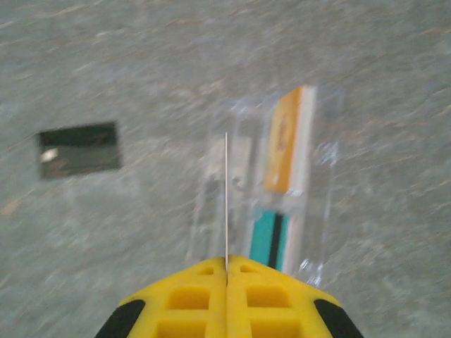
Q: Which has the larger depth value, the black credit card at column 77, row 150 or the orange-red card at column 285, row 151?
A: The black credit card is deeper.
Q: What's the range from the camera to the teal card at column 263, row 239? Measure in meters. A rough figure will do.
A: Around 0.23 m.
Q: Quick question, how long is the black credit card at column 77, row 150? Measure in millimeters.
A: I'd say 83 mm.
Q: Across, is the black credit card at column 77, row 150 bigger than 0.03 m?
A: yes
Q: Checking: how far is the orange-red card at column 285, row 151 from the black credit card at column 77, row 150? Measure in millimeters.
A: My estimate is 221 mm.
